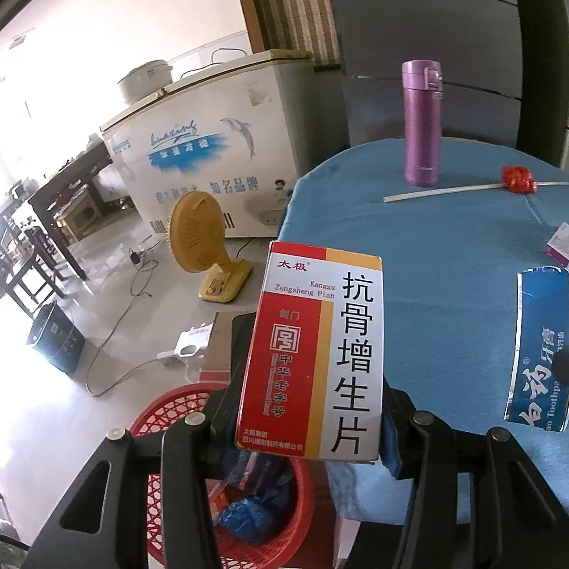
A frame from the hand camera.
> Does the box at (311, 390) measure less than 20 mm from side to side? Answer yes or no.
No
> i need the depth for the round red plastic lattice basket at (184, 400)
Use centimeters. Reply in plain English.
In this image, the depth of the round red plastic lattice basket at (184, 400) is roughly 29 cm.
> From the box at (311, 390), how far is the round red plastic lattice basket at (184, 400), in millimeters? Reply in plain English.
The Euclidean distance from the box at (311, 390) to the round red plastic lattice basket at (184, 400) measures 272 mm.
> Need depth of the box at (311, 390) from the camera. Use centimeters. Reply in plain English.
The depth of the box at (311, 390) is 8 cm.
